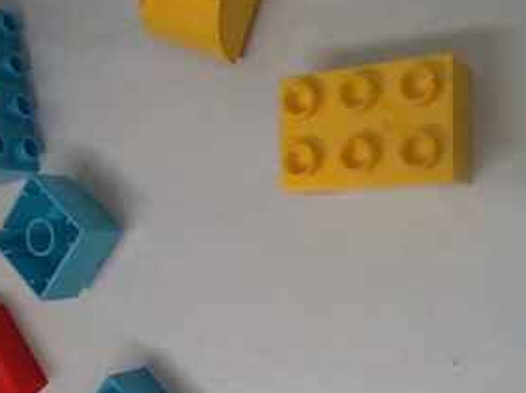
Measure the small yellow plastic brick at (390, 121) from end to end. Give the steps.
True size ≈ 4.9 cm
Opposite edges: (282, 128), (469, 117)
Size in the image = sqrt((469 - 282)^2 + (128 - 117)^2) = 187 px
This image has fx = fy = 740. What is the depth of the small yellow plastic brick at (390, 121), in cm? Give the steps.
Distance = focal length * true size / size in the image = 740 * 4.9 / 187 = 19.4 cm
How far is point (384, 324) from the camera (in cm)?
21.1
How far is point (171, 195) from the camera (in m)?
0.248
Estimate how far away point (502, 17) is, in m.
0.189
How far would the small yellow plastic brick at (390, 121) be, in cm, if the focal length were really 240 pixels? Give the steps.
Distance = focal length * true size / size in the image = 240 * 4.9 / 187 = 6.3 cm
